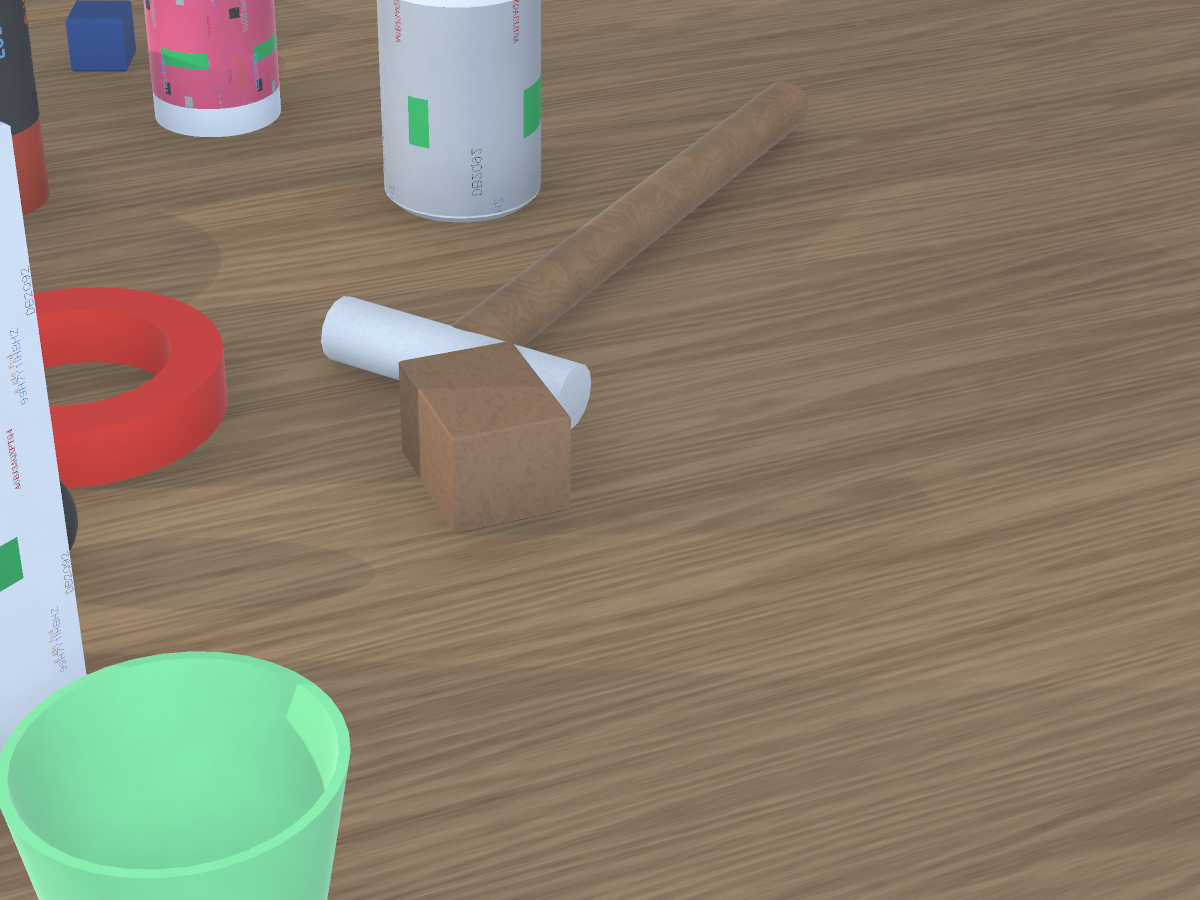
1. How far does the cube located at (101, 35) lie from the point of view of this shot?
112.6 cm
2. The cube located at (101, 35) to the box located at (485, 436), how far?
48.6 cm
3. Hey, which is nearer the camera, the hammer located at (571, 261) or the box located at (485, 436)?
the box
4. Of the point at (198, 82) and the point at (604, 574), which one is farther from the camera?
the point at (198, 82)
